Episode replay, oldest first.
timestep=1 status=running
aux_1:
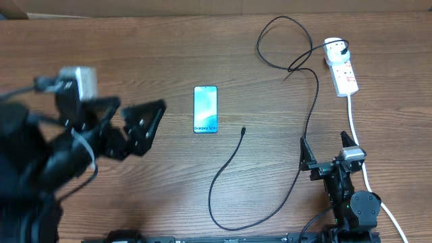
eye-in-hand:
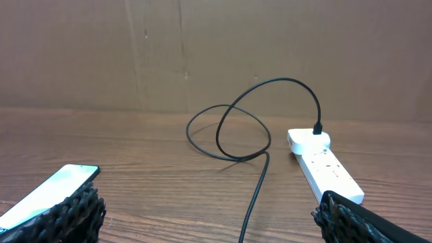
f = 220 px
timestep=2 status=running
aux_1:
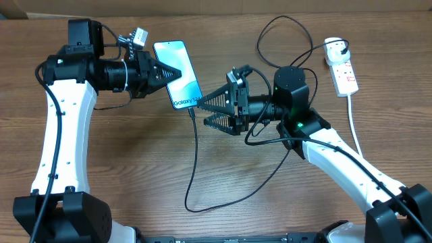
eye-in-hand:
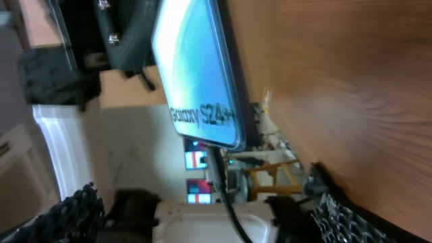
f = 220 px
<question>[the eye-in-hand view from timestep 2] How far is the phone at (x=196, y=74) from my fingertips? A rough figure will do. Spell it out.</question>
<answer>fifty-five millimetres</answer>
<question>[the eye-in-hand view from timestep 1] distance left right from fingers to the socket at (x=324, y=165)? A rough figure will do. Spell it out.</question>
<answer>one hundred eighty-six millimetres right</answer>
